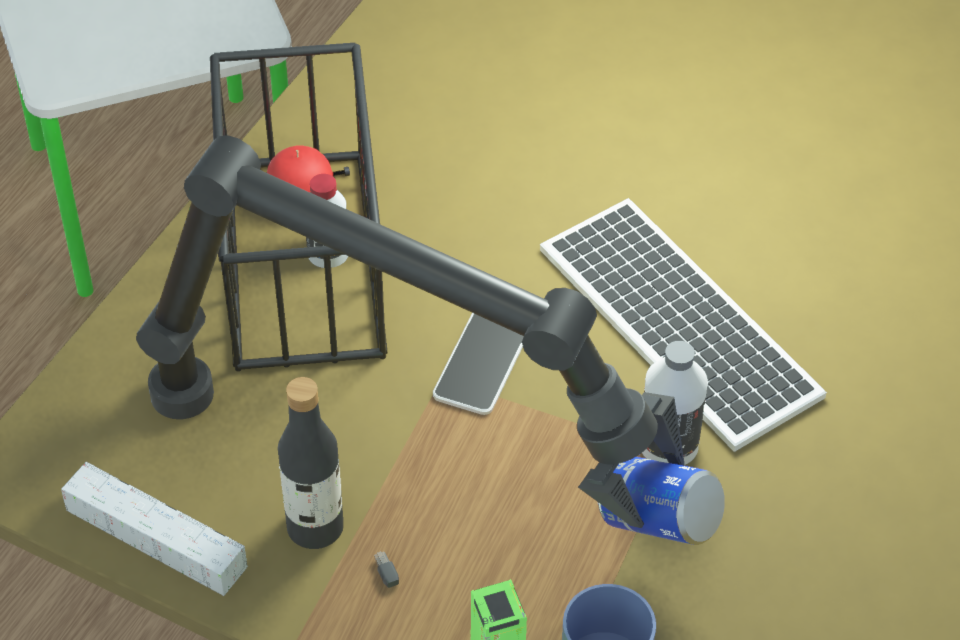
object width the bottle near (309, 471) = 0.06 meters.
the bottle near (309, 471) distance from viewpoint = 2.08 meters.
